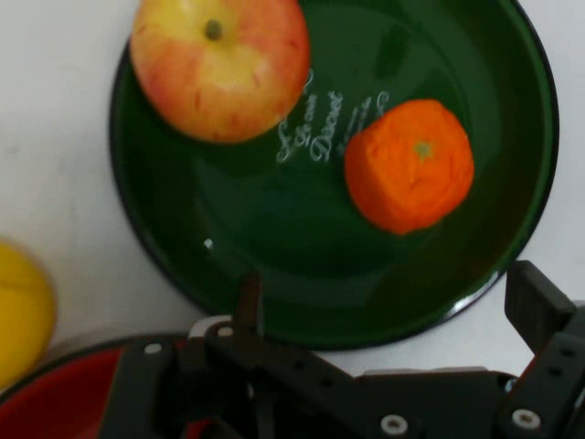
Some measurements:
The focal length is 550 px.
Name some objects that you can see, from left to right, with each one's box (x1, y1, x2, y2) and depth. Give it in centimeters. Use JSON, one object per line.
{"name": "yellow fruit", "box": [0, 241, 56, 389], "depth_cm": 25.5}
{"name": "red bowl", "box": [0, 337, 145, 439], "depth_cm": 26.6}
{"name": "dark green plate", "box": [111, 0, 558, 348], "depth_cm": 29.8}
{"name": "red yellow apple", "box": [130, 0, 310, 143], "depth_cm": 23.7}

